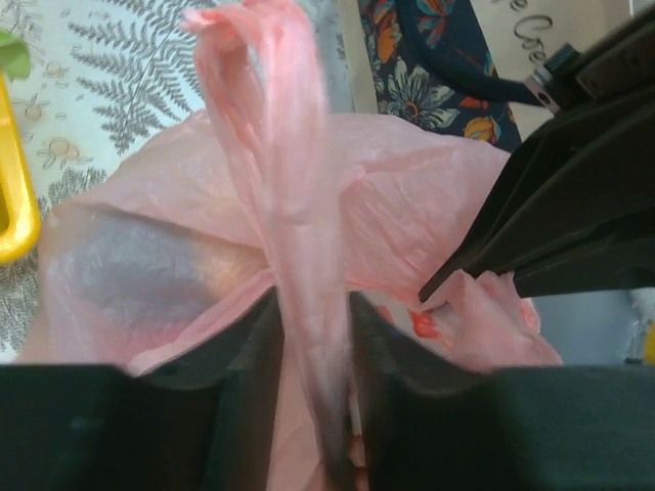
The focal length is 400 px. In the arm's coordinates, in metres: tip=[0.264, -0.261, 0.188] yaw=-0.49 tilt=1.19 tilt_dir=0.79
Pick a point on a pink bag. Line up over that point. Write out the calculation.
Pink bag: at (267, 191)
Spot straight below the gripper: (180, 315)
Offset right in the image ~ -0.034 m, after correcting for the viewing angle (in raw pixels, the point is right of the landing spot)
Offset up in the image ~ 0.027 m
Image right, in the arm's axes = (cos(yaw), sin(yaw)) = (cos(-0.49), sin(-0.49)) = (0.882, -0.471)
Image up, in the arm's axes = (-sin(yaw), cos(yaw)) = (0.471, 0.882)
Move = offset right * image right + offset up * image up = -0.034 * (0.882, -0.471) + 0.027 * (0.471, 0.882) = (-0.017, 0.040) m
New position = tip + move = (0.264, -0.261) + (-0.017, 0.040) = (0.247, -0.221) m
Distance to move = sqrt((-0.017)**2 + 0.040**2) = 0.043 m
Lined up before the move (within 0.02 m)? 0.043 >= 0.02, so no
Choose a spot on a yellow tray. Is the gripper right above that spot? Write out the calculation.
Yellow tray: at (18, 210)
Spot straight below the gripper: (180, 315)
Offset right in the image ~ -0.097 m
Offset up in the image ~ 0.042 m
Image right, in the arm's axes = (cos(yaw), sin(yaw)) = (cos(-0.49), sin(-0.49)) = (0.882, -0.471)
Image up, in the arm's axes = (-sin(yaw), cos(yaw)) = (0.471, 0.882)
Move = offset right * image right + offset up * image up = -0.097 * (0.882, -0.471) + 0.042 * (0.471, 0.882) = (-0.066, 0.083) m
New position = tip + move = (0.264, -0.261) + (-0.066, 0.083) = (0.198, -0.178) m
Distance to move = sqrt((-0.066)**2 + 0.083**2) = 0.106 m
Lined up (within 0.02 m)? 0.106 >= 0.02, so no
